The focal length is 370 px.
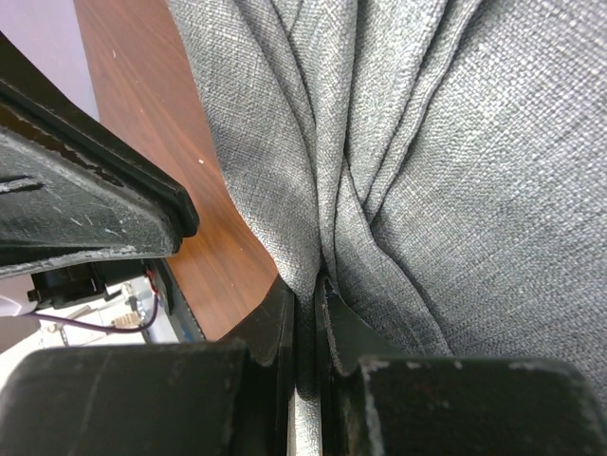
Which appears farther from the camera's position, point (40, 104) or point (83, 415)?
point (40, 104)

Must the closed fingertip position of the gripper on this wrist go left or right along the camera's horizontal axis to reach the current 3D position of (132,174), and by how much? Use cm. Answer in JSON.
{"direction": "left", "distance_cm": 4.3}

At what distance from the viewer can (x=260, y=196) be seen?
0.400 feet

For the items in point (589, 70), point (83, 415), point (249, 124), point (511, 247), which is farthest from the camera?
point (249, 124)

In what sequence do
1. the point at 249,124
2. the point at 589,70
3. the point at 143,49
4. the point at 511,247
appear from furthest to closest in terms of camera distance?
the point at 143,49 → the point at 249,124 → the point at 511,247 → the point at 589,70

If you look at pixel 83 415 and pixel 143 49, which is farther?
pixel 143 49

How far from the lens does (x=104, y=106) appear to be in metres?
0.547

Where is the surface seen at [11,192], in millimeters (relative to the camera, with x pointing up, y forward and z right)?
(10, 89, -73)

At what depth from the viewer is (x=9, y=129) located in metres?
0.082

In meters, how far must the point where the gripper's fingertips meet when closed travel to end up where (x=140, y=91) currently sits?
0.280

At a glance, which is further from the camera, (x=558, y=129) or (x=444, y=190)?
(x=444, y=190)

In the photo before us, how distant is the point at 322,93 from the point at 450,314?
7.4 cm

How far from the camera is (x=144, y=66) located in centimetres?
30.1

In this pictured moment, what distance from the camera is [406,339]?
0.390 ft

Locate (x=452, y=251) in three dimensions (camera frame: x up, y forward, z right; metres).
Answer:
(-0.005, 0.099, 0.038)

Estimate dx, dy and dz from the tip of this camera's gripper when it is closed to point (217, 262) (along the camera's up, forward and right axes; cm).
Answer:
(-0.4, 13.5, -7.0)

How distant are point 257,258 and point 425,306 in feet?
0.405

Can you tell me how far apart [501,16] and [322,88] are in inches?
1.93

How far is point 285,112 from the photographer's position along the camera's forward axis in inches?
4.77

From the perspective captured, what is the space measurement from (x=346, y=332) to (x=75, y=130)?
3.19 inches

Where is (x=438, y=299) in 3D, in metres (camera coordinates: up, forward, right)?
(-0.019, 0.108, 0.037)

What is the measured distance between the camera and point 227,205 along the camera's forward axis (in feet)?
0.755

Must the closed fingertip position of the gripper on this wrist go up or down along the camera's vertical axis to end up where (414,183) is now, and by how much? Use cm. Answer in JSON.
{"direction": "up", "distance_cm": 3.2}

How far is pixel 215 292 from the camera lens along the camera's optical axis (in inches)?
12.28

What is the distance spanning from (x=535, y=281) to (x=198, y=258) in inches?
11.42

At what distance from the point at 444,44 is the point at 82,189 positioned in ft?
0.286

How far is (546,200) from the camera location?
7.6 centimetres
